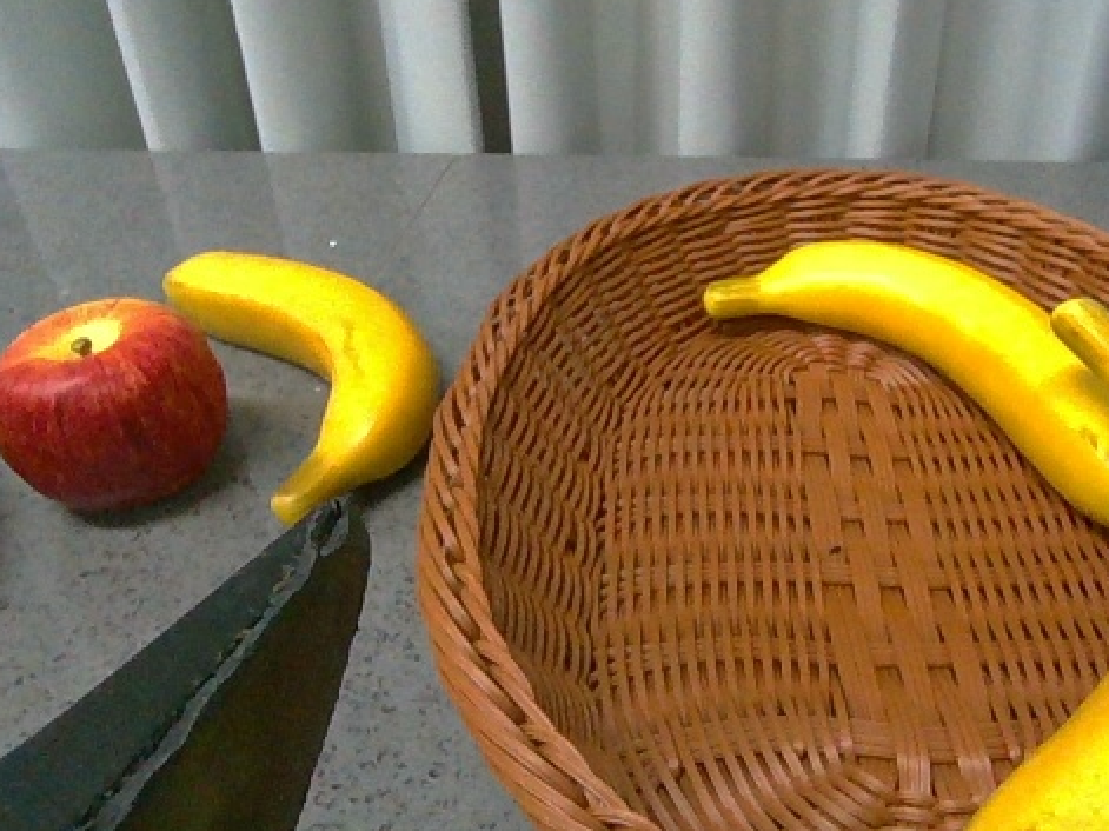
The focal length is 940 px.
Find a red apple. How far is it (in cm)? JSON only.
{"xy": [104, 401], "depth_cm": 30.0}
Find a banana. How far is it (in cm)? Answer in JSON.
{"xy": [307, 316], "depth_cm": 38.2}
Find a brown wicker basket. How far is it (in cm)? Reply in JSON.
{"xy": [759, 601], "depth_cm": 28.0}
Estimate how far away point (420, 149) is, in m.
0.653
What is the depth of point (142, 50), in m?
0.614
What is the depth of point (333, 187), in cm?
58.8
